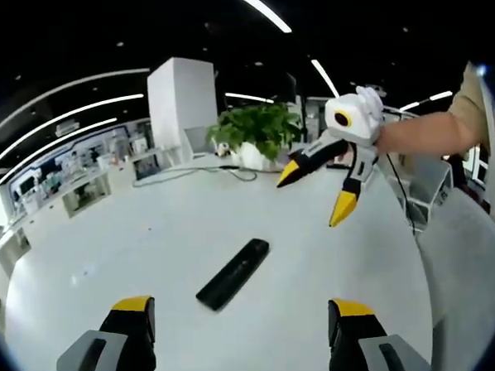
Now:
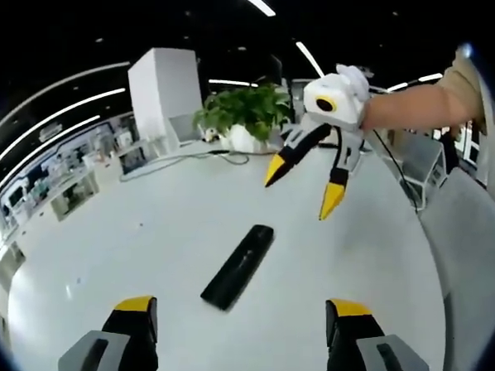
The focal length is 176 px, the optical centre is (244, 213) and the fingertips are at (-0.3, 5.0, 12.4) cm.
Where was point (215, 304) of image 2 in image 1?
[208, 304]
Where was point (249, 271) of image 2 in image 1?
[243, 278]
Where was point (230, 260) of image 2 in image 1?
[227, 267]
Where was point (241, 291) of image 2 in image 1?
[233, 295]
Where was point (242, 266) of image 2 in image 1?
[236, 273]
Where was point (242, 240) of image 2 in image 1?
[240, 250]
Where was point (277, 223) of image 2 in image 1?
[276, 236]
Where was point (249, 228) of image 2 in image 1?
[248, 241]
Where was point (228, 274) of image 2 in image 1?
[223, 279]
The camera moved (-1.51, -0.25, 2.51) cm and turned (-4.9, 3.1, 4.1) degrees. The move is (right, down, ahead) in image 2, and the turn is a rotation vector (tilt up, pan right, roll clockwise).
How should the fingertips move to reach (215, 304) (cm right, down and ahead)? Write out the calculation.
In image 1: (208, 304)
Lens distortion: too large to triangulate
Estimated depth ≈ 17.7 cm
Right of the camera ≈ -3.2 cm
Down from the camera ≈ 10.2 cm
Offset = (right, down, depth) − fingertips = (-3.2, 10.2, 17.7) − (-0.3, 5.0, 12.4) = (-2.9, 5.2, 5.3) cm
Would closing now pinch that exact spot? no
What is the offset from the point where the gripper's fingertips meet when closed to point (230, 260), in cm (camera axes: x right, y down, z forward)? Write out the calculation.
In image 1: (227, 267)
Lens distortion: small
Without the rotation = (227, 267) rotated by (4.9, -3.1, -4.1) degrees = (221, 253)
Disparity in x = 221 − 230 = -9 px, too small to triangulate
Estimated depth ≈ 23.0 cm
Right of the camera ≈ -1.8 cm
Down from the camera ≈ 6.3 cm
Offset = (right, down, depth) − fingertips = (-1.8, 6.3, 23.0) − (-0.3, 5.0, 12.4) = (-1.5, 1.3, 10.6) cm
Would closing now pinch that exact spot? no
